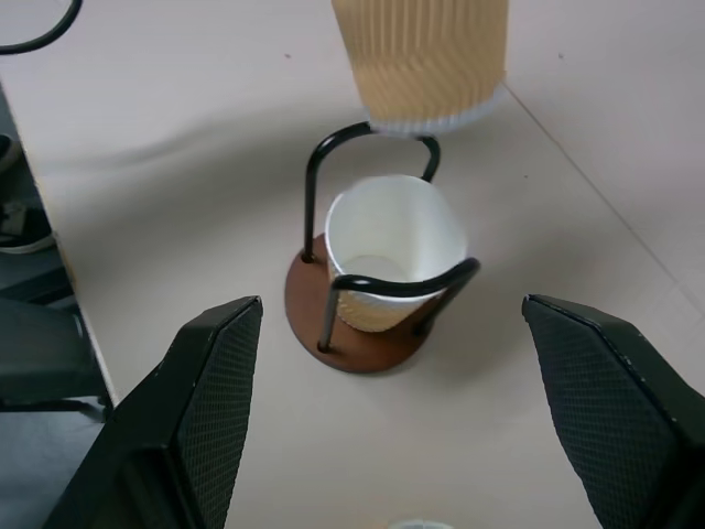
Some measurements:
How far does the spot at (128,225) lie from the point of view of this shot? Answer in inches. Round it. Approx. 12in.
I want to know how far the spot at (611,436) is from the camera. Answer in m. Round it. Approx. 0.07m.
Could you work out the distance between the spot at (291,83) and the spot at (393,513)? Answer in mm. Approx. 339mm.
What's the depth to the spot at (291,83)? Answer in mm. Approx. 379mm.
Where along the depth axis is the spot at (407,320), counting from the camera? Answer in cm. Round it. Approx. 30cm.
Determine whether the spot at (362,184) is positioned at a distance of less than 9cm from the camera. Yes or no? No.
